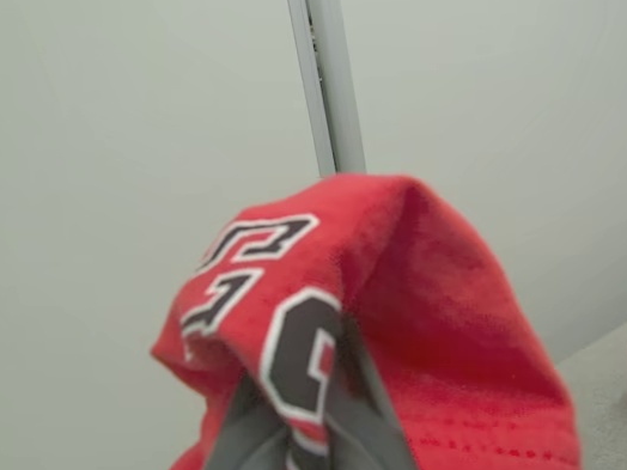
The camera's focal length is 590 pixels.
more remote of point (388, 135) and point (249, 184) = Point (388, 135).
more remote of point (280, 10) and point (22, 300) = Point (280, 10).
point (141, 164) distance from lens = 0.64 m.
depth of point (116, 388) = 0.63 m.
